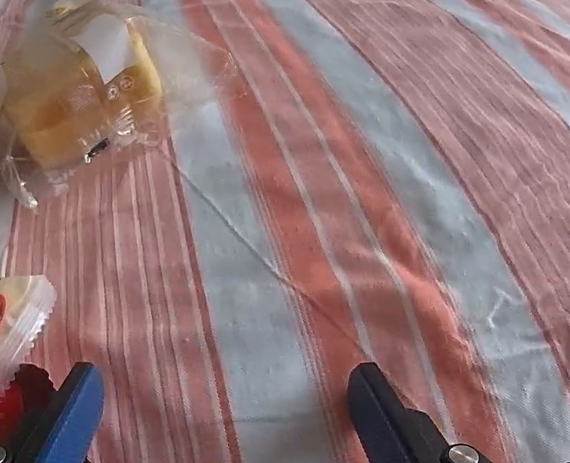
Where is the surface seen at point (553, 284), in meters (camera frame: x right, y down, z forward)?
(0.133, 0.023, 0.178)

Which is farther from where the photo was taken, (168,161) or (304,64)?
(304,64)

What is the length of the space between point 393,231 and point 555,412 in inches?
4.48

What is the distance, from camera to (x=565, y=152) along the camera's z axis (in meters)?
0.22

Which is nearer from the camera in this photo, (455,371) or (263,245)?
(455,371)

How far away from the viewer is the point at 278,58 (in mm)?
285

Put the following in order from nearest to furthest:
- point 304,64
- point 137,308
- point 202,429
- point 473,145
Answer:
point 202,429
point 137,308
point 473,145
point 304,64

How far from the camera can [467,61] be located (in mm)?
275

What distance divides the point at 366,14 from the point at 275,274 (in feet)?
0.80

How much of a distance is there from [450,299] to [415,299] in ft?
0.06

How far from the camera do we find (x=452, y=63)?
27.3 cm

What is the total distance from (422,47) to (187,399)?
27.9 centimetres

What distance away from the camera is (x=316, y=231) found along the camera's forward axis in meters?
0.20

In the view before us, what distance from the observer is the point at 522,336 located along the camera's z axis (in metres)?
0.17

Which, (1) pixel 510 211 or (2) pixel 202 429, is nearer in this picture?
(2) pixel 202 429

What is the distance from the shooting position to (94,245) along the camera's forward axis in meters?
0.21

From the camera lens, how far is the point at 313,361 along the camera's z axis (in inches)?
6.60

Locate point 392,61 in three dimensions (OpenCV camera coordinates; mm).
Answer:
(77, -118, 276)

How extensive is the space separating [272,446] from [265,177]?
0.13 m

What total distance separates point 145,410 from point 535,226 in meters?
0.21

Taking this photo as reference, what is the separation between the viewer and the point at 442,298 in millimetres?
179

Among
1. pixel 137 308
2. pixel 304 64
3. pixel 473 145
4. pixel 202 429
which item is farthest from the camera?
pixel 304 64

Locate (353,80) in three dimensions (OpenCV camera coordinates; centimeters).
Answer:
(4.7, -9.9, 26.6)
